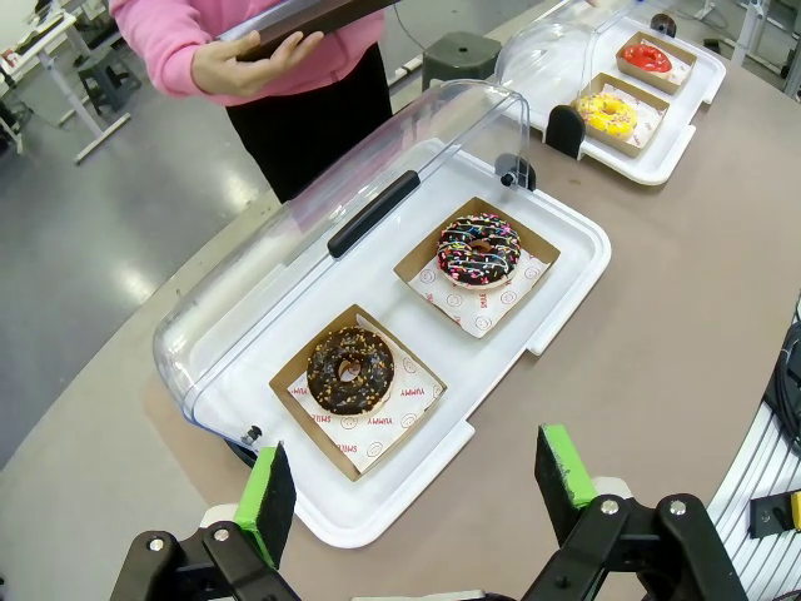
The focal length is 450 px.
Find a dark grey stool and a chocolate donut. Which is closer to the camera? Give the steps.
Dark grey stool: pixel (109, 82), depth ≈ 246.8 cm
Chocolate donut: pixel (354, 344), depth ≈ 46.8 cm
Comparison: 46.8 < 246.8
Answer: chocolate donut
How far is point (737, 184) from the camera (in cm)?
53.0
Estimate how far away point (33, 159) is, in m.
2.538
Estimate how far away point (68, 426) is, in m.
1.483
